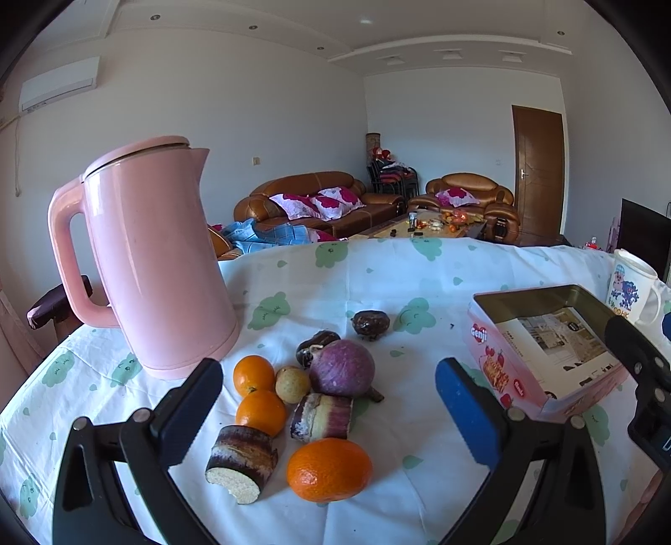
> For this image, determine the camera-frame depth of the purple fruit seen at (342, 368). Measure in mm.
172 millimetres.
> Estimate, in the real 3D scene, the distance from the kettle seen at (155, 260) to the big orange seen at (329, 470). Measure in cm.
Just about 20.9 centimetres.
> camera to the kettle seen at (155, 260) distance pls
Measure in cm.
Roughly 18.9 centimetres.
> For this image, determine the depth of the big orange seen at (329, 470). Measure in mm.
Maybe 106 millimetres.
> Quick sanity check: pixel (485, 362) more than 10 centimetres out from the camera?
Yes
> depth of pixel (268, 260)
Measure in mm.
Pixel (268, 260) sits about 355 millimetres away.
